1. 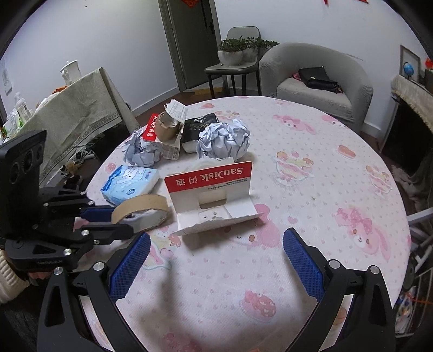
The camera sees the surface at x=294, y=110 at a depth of twenty-eight centimetres.
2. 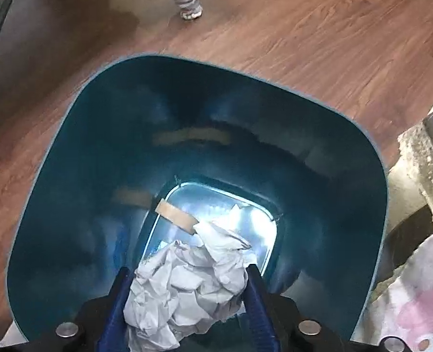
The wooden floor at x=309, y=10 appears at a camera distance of fifty-six centimetres.
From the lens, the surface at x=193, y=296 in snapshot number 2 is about ten centimetres away.
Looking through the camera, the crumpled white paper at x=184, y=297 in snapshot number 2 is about ten centimetres away.
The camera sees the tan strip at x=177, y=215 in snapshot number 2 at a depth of forty-one centimetres.
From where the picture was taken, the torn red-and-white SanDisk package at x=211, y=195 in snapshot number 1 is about fifteen centimetres away.
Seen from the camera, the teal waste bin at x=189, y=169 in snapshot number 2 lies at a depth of forty-three centimetres.
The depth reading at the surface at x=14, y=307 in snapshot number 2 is fifteen centimetres.
